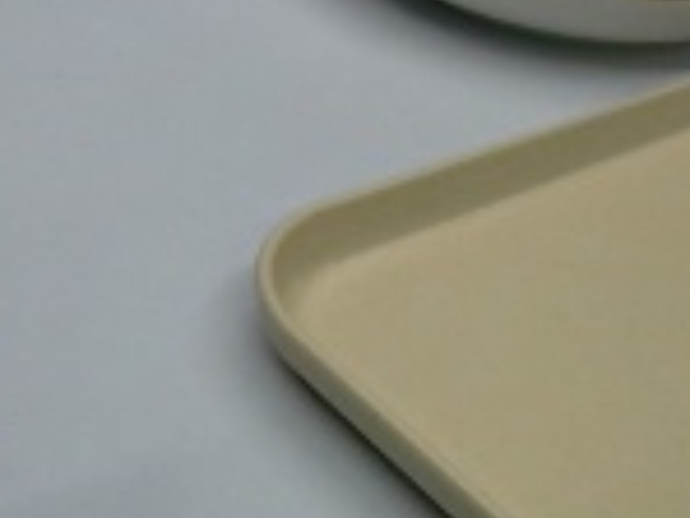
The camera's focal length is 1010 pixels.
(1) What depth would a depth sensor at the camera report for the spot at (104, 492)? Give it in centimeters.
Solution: 16.4 cm
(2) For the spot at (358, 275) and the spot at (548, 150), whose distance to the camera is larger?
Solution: The spot at (548, 150)
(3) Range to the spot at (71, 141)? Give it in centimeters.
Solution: 25.8 cm
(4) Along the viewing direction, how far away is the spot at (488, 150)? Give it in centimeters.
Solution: 24.9 cm
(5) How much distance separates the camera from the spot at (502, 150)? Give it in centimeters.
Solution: 25.2 cm
